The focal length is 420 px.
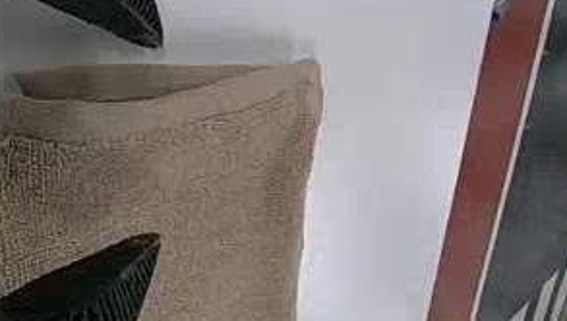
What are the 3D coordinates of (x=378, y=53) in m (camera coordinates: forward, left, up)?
(0.284, -0.066, 0.075)

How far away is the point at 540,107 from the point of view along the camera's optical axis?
9.501 feet

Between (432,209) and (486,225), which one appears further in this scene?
(486,225)

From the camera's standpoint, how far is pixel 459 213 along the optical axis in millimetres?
2509

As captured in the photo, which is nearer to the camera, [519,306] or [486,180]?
[486,180]

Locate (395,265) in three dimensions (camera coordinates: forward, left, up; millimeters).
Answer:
(403, -110, -102)

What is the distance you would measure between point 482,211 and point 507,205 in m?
0.470

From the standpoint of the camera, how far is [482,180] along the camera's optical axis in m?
2.594

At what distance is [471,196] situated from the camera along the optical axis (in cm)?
254.3

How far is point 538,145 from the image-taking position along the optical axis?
3.136 m

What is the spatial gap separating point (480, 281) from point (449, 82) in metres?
3.298

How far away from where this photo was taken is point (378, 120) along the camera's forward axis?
0.311 m

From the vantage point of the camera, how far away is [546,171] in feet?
11.389

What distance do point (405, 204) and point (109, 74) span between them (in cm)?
27.8

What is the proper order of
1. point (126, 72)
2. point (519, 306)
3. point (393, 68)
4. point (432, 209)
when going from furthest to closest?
point (519, 306) → point (432, 209) → point (393, 68) → point (126, 72)

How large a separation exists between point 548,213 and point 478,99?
247.1cm

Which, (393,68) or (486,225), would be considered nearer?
(393,68)

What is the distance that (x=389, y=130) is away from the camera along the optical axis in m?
0.324

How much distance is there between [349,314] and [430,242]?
124 mm

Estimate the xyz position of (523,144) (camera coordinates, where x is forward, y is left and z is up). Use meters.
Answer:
(2.889, -1.745, 0.117)

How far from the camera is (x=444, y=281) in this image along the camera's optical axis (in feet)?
8.802

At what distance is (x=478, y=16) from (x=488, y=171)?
8.344ft

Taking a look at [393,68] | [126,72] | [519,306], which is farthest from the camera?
[519,306]
